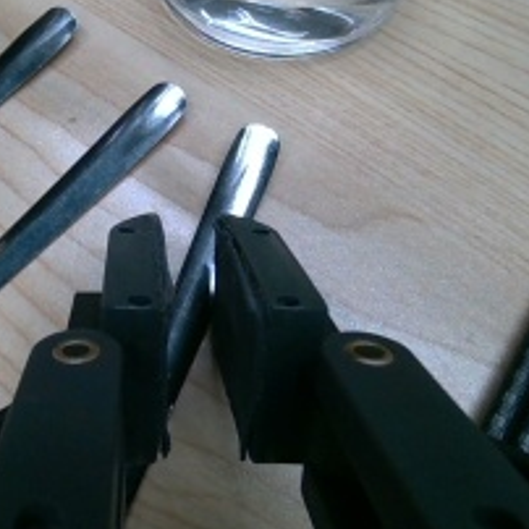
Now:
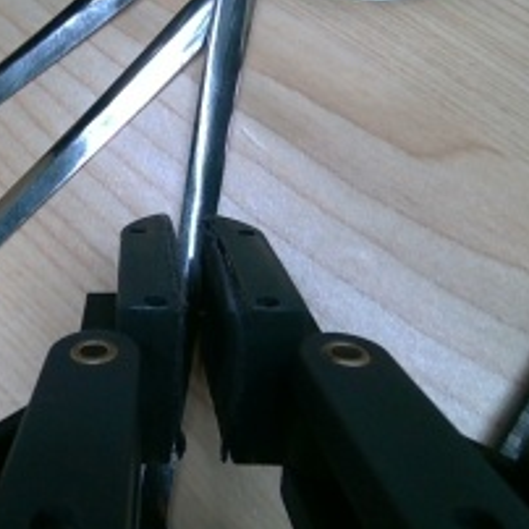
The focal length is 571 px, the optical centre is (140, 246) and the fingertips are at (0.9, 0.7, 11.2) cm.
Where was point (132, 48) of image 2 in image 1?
[37, 124]
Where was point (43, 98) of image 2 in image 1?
out of view
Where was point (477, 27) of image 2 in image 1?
[393, 85]
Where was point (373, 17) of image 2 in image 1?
[287, 78]
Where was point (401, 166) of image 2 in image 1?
[318, 239]
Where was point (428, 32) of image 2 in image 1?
[343, 92]
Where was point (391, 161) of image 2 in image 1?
[307, 234]
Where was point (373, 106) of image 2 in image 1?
[287, 175]
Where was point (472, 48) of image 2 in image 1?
[389, 107]
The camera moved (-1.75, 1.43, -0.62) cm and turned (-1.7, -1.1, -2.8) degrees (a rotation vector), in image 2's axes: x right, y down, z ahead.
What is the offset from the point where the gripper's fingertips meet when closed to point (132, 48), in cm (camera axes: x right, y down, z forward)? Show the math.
In image 1: (37, 124)
Lens distortion: small
Without the rotation = (37, 124) rotated by (1.7, 1.1, 2.8) degrees = (54, 102)
Shift in x = 54 − 132 = -78 px
Pixels from centre = 54 − 140 = -86 px
Depth = (focal length × move right − pixels from centre × move ahead) ÷ shift = (571 × (-1.75) − (-86) × (-0.62)) ÷ (-78) = (-999.25 − 53.32) ÷ (-78) = -1052.57 ÷ (-78) = 13.5 cm
Right of the camera = (x − centre x) × depth ÷ focal length = (132 − 140) × 13.5 ÷ 571 = -0.2 cm
Down from the camera = (y − centre y) × depth ÷ focal length = (48 − 246) × 13.5 ÷ 571 = -4.7 cm
Offset = (right, down, depth) − fingertips = (-0.2, -4.7, 13.5) − (0.9, 0.7, 11.2) = (-1.1, -5.4, 2.3) cm
Is that point where the fingertips would close? no
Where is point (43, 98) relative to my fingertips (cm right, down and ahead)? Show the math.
In image 1: out of view, so can't triangulate
Depth ≈ 13.0 cm
Right of the camera = (x − centre x) × depth ÷ focal length = (43 − 140) × 13.0 ÷ 571 = -2.2 cm
Down from the camera = (y − centre y) × depth ÷ focal length = (98 − 246) × 13.0 ÷ 571 = -3.4 cm
Offset = (right, down, depth) − fingertips = (-2.2, -3.4, 13.0) − (0.9, 0.7, 11.2) = (-3.1, -4.1, 1.8) cm
Is that point where the fingertips would close? no
